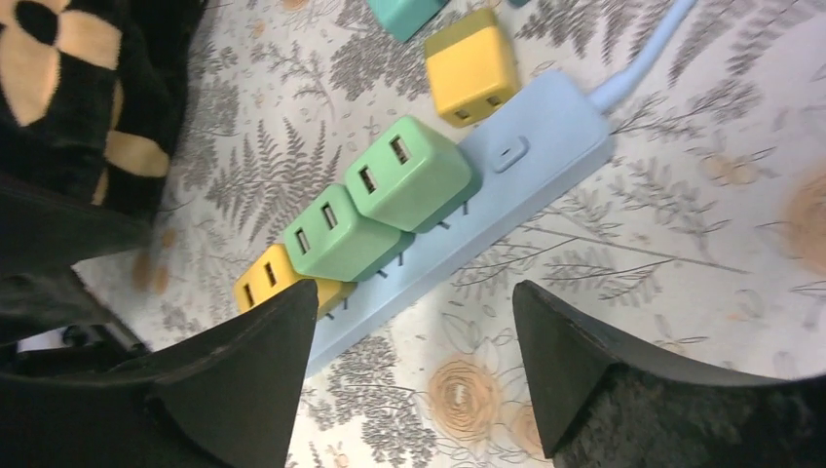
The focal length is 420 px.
Q: From the camera's view, if the gripper moved a little rightward, would the space between it and the blue power strip seen at <541, 143> get larger or smaller?
A: smaller
Q: Turn the image upside down: which of the yellow plug seen at <469, 53> or the green plug seen at <411, 179> would now appear lower?
A: the yellow plug
Q: Measuring distance in pixels from the image's bottom edge, which of the green plug seen at <411, 179> or the yellow plug seen at <469, 53> is farther?
A: the yellow plug
Q: For someone standing behind the camera and facing the same way, is the blue power strip seen at <541, 143> to their left or right of the green plug seen at <411, 179>?
A: right
